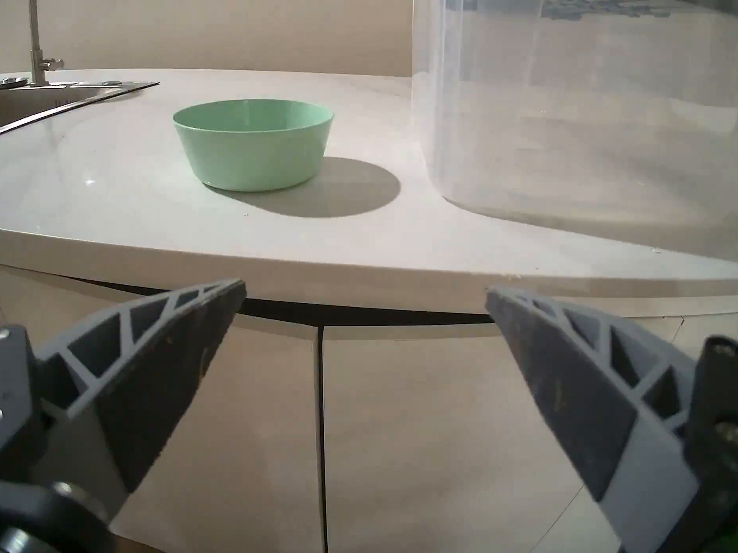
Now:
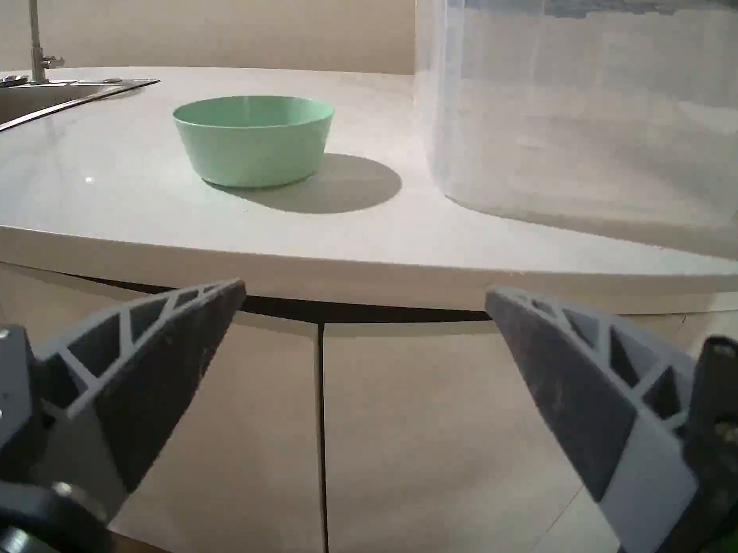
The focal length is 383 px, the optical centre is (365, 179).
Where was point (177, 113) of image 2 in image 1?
[177, 117]
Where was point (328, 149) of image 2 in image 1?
[327, 153]
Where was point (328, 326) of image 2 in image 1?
[328, 328]
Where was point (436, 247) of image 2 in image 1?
[435, 250]
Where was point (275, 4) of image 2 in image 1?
[274, 7]
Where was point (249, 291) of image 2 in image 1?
[250, 294]
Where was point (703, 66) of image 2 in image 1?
[698, 69]
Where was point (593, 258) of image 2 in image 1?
[590, 260]
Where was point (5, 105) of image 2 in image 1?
[5, 108]
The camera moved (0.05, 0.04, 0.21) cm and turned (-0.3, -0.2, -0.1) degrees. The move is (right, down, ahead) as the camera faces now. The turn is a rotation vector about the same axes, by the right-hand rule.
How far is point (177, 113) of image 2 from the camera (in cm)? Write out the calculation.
Match in image 1: (177, 117)
Lens distortion: small
With the camera's turn undone = (177, 117) rotated by (0.3, 0.2, 0.1) degrees = (179, 115)
Disparity in x = 179 - 177 = 2 px, too small to triangulate
Estimated depth: about 27.3 cm
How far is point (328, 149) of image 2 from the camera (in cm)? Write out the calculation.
Match in image 1: (327, 153)
Lens distortion: small
With the camera's turn undone = (327, 153) rotated by (0.3, 0.2, 0.1) degrees = (328, 151)
Disparity in y = 151 - 149 = 2 px, too small to triangulate
Estimated depth: about 36.0 cm
